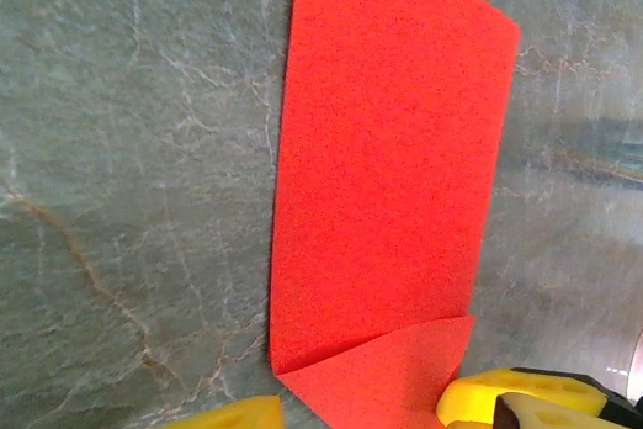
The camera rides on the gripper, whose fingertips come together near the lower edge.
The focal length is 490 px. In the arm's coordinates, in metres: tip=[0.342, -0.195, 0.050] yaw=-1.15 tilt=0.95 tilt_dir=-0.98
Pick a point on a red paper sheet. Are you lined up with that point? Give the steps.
Red paper sheet: pixel (399, 67)
Where the gripper would land, going straight down: (265, 360)
Gap right in the image ≈ 0.051 m
Gap up in the image ≈ 0.066 m
Image right, in the arm's axes = (cos(yaw), sin(yaw)) = (cos(-1.15), sin(-1.15)) = (0.408, -0.913)
Image up, in the arm's axes = (-sin(yaw), cos(yaw)) = (0.913, 0.408)
Move = gap right × image right + gap up × image up = 0.051 × (0.408, -0.913) + 0.066 × (0.913, 0.408) = (0.081, -0.020) m
Target = tip + move = (0.342, -0.195) + (0.081, -0.020) = (0.423, -0.215) m
Length of the move = √(0.081² + (-0.020)²) = 0.083 m
Lined up (within 0.02 m)? 0.083 ≥ 0.02, so no
